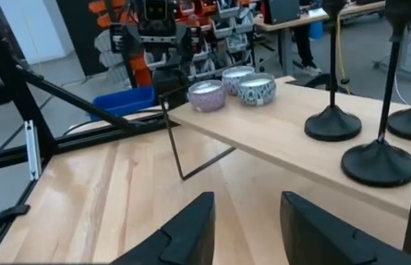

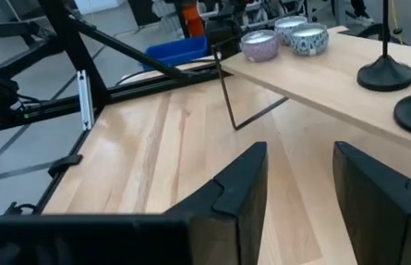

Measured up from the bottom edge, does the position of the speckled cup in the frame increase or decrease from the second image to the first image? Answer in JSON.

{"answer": "decrease"}

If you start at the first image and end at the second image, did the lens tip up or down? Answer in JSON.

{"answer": "down"}

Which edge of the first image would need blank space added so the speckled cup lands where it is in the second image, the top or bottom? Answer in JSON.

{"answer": "bottom"}

